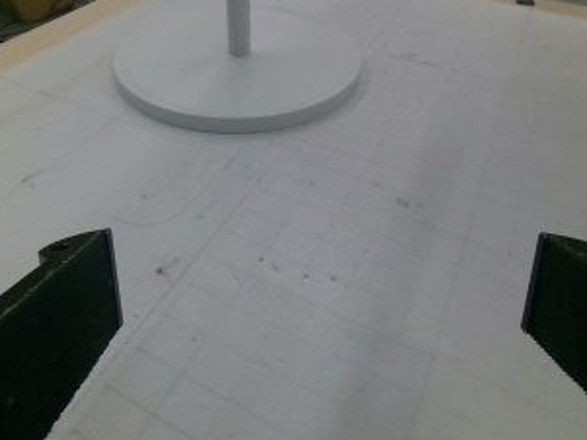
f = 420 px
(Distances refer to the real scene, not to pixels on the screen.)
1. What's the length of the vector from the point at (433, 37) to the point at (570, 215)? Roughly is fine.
Straight line: 0.24 m.
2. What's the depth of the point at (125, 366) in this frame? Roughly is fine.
Looks like 0.18 m.
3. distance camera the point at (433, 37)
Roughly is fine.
Depth: 0.43 m.
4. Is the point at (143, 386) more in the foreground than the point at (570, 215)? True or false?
True
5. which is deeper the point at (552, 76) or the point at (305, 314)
Farther: the point at (552, 76)
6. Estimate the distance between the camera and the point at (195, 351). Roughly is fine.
It's roughly 0.19 m from the lens.
